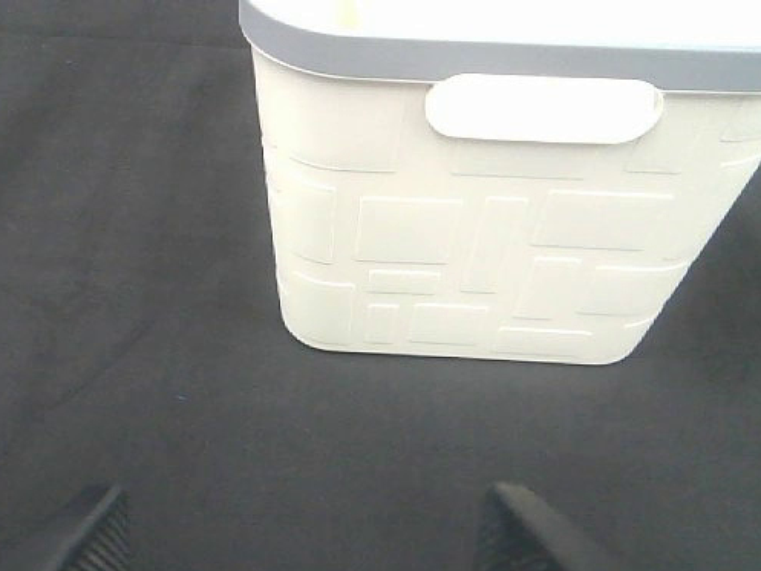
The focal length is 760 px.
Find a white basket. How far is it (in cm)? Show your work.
Pixel: (501, 230)
Edges: (267, 182), (747, 182)
Size in pixels = 747 - 267 = 480 px
Real size ≈ 21.7 cm
Depth = focal length × real size / size in pixels = 760 × 21.7 / 480 = 34.4 cm
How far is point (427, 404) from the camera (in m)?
0.428
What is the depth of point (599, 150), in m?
0.326
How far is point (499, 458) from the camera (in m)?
0.408
